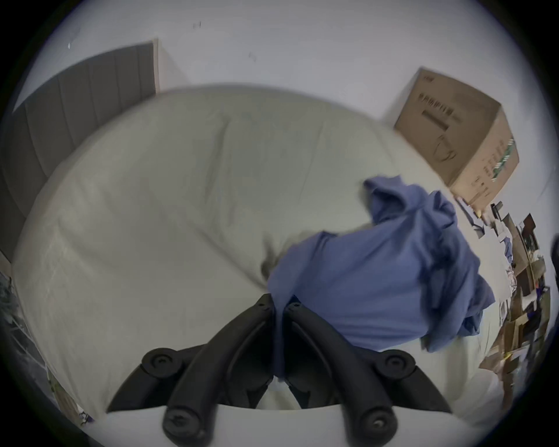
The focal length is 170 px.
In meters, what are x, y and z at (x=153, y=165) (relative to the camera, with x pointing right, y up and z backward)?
(-0.189, 0.089, -0.191)

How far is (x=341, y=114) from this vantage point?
54.0 cm

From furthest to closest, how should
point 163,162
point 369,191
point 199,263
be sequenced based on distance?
point 369,191
point 163,162
point 199,263

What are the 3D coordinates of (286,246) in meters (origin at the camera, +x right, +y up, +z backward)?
(0.006, -0.022, -0.158)

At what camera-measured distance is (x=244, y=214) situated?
17.0 cm

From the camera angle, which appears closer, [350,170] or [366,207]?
[366,207]

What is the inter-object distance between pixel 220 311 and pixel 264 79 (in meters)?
1.02

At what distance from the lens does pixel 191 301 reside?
112 millimetres

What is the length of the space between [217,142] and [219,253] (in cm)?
20.1

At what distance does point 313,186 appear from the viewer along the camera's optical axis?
21.7 centimetres

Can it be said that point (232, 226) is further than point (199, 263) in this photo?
Yes

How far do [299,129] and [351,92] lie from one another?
0.74 m

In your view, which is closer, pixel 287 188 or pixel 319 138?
pixel 287 188

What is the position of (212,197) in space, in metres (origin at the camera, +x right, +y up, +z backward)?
(-0.075, 0.030, -0.175)

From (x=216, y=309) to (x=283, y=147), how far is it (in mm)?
254

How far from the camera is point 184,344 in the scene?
9.1 cm

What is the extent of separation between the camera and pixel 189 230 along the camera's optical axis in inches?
5.79

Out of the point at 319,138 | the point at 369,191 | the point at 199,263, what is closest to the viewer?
the point at 199,263

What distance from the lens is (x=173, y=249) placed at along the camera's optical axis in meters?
0.13

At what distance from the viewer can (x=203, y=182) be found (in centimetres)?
18.5

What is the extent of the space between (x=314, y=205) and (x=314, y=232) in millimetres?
40

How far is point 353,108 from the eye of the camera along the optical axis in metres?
0.76

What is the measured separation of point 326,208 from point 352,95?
952 mm
